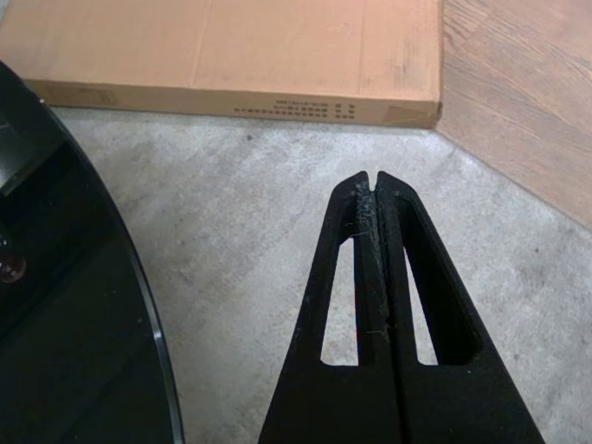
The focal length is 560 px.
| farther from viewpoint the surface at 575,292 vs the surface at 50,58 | the surface at 50,58 |
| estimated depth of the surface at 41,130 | 0.397 metres |
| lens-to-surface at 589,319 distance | 0.743 metres |
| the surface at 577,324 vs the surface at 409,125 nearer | the surface at 577,324 |
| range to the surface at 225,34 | 0.895 metres |
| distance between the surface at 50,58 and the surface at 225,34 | 0.271 metres |
